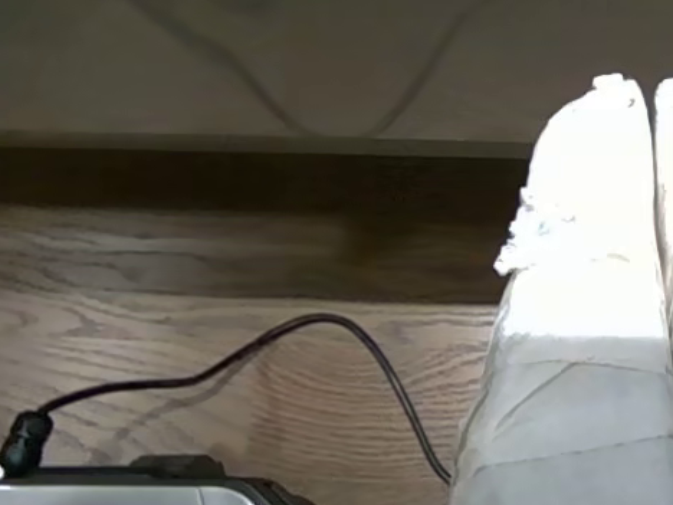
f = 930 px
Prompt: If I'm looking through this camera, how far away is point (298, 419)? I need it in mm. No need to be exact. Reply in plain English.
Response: Point (298, 419) has a depth from the camera of 930 mm.

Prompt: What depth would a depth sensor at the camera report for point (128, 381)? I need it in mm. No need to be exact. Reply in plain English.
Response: The estimated depth of point (128, 381) from the camera is 970 mm.

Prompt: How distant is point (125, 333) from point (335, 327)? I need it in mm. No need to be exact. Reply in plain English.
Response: The actual distance between point (335, 327) and point (125, 333) is close to 204 mm.

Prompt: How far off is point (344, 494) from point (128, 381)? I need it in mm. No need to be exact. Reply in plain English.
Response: Measured point to point, point (128, 381) and point (344, 494) are 236 mm apart.

